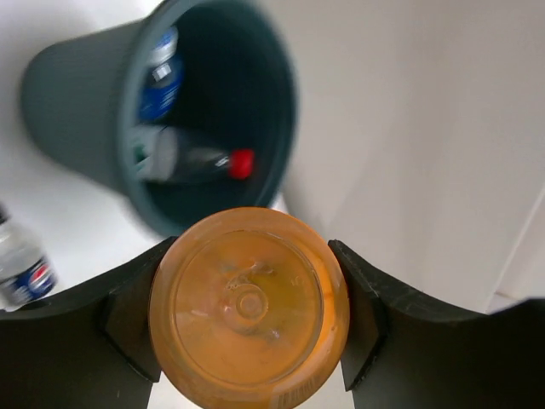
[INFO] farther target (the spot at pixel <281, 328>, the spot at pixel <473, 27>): The spot at pixel <473, 27>.
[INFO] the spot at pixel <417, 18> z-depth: 42.4 centimeters.
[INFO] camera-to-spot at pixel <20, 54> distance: 36.0 centimeters.
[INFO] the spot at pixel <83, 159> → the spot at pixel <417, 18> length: 42.9 centimeters.
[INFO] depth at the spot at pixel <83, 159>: 28.2 centimeters.
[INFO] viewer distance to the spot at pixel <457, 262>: 77.0 centimeters.
